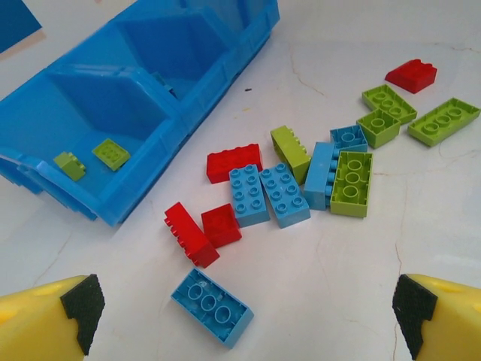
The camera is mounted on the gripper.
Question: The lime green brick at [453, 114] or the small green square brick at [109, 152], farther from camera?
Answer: small green square brick

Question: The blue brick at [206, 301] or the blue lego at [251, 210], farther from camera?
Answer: blue lego

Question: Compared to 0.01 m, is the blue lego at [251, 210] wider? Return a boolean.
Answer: True

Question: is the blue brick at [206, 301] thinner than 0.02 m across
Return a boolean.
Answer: False

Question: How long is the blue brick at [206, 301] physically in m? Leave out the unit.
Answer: 0.065

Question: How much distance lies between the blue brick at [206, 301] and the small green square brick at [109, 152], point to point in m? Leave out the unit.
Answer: 0.281

